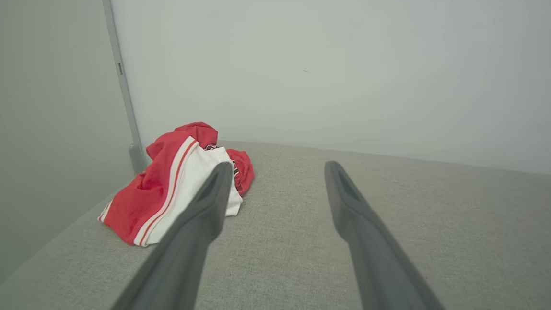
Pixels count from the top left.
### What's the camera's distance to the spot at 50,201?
Its depth is about 61.6 centimetres.

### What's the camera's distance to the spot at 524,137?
Its depth is about 57.7 centimetres.

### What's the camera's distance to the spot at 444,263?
Its depth is about 24.9 centimetres.

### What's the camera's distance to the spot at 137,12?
Its depth is about 69.5 centimetres.

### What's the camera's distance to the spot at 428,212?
Its depth is about 32.3 centimetres.

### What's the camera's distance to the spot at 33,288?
Its depth is about 25.0 centimetres.

